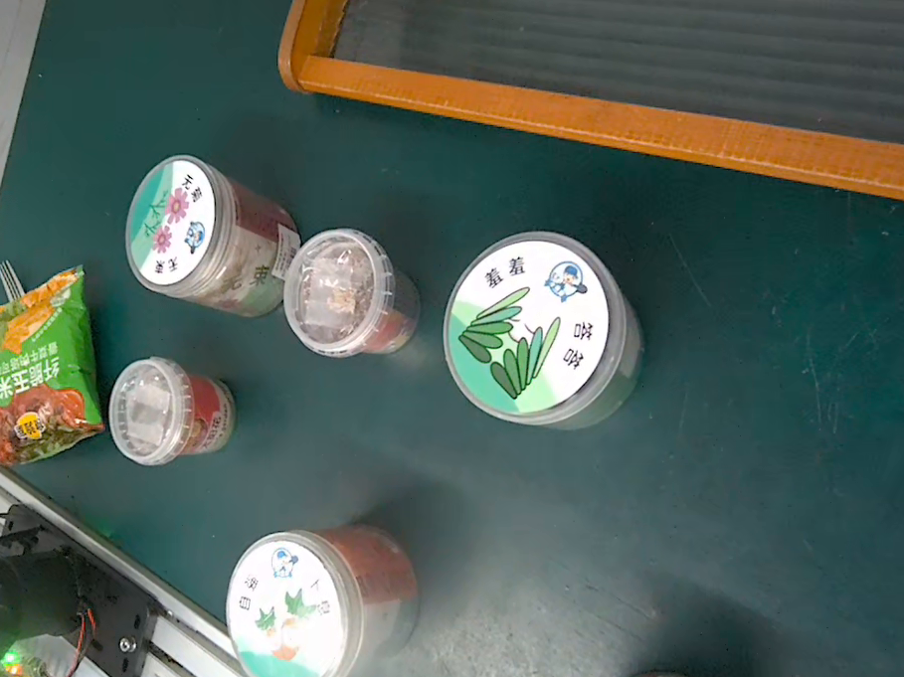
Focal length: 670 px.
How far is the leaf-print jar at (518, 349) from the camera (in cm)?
29.2
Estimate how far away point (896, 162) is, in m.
0.31
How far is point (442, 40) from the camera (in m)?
0.45
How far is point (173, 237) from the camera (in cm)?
43.0
